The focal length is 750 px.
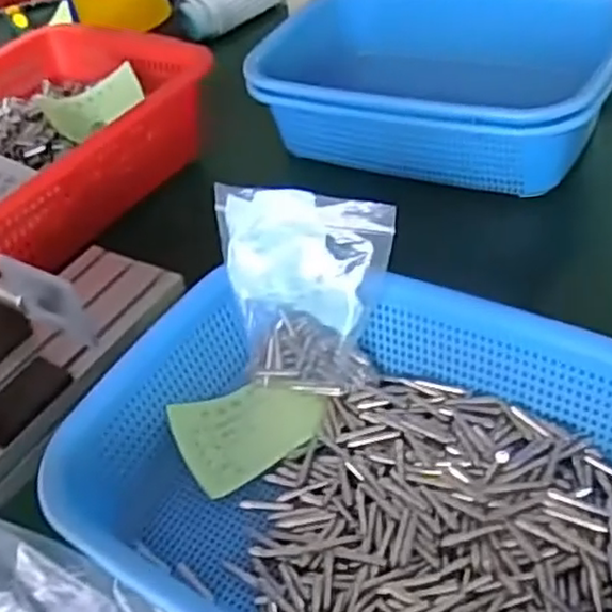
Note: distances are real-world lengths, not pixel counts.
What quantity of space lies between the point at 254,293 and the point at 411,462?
0.128 meters

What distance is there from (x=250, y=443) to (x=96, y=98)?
0.365 meters

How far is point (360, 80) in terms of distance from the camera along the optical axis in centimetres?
70.6

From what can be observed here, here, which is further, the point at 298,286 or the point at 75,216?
the point at 75,216

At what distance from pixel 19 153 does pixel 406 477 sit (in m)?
0.412

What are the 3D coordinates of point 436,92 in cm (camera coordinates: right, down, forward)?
(12.6, -20.7, 71.9)

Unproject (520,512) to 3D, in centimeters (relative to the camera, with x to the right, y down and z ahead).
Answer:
(10.4, 9.9, 36.4)

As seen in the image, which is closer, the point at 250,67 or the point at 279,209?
the point at 279,209

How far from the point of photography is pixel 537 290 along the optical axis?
2.030ft

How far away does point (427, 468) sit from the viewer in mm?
389

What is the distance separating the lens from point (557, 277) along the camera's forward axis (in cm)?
60.6

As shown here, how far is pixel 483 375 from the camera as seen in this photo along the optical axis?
1.378ft

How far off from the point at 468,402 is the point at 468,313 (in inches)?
1.99

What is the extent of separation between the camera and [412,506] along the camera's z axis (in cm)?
37.8

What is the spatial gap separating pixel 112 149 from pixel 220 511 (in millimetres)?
295

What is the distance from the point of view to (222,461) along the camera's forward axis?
1.386ft

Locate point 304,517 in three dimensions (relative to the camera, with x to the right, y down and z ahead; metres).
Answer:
(-0.001, 0.110, 0.394)

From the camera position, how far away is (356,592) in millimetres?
351

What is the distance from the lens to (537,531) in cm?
35.5

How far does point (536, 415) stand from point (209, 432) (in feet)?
0.607

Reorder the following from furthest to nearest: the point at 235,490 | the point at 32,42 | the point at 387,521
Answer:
the point at 32,42 > the point at 235,490 > the point at 387,521

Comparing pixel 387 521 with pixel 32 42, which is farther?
pixel 32 42

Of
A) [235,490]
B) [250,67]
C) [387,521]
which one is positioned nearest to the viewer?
[387,521]
